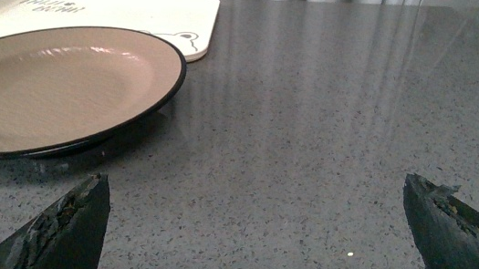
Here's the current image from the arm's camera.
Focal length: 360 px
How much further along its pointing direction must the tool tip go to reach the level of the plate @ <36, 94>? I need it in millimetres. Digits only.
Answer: 214
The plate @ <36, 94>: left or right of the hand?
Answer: left
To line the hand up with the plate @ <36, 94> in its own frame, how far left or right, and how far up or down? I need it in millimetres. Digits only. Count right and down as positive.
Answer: (-176, 89)
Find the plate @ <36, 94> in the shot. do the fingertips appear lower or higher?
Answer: lower
